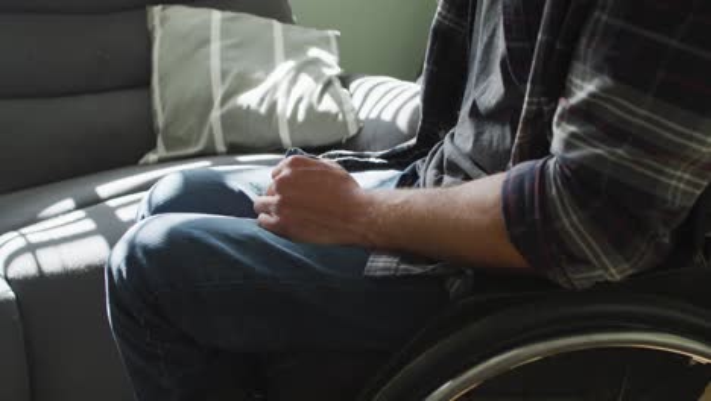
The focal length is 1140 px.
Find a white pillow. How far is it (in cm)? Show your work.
Location: (243, 84)
Edges: (152, 72), (350, 99)
Size in the image = sqrt((350 - 152)^2 + (99 - 72)^2) = 200 px
True size ≈ 41.0 cm
Depth = focal length * true size / size in the image = 1140 * 41.0 / 200 = 233.7 cm
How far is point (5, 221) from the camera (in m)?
1.923
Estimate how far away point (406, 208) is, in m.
1.295
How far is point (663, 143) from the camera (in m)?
1.153
